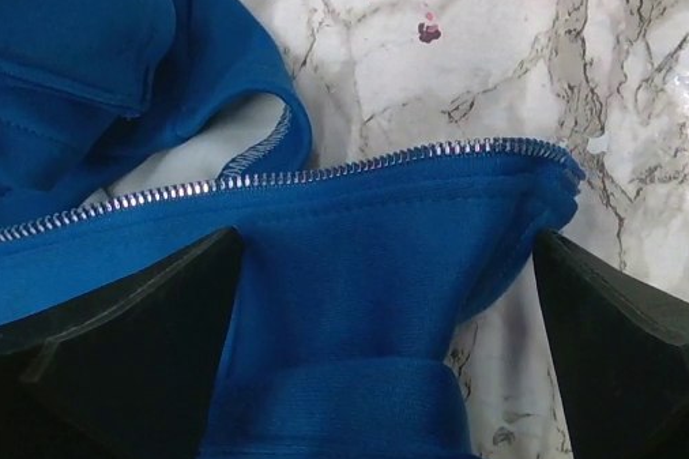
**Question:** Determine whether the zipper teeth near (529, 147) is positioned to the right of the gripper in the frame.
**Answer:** Yes.

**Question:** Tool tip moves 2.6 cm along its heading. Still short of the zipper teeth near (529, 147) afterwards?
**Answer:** No.

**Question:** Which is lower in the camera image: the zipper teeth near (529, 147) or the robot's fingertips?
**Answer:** The robot's fingertips.

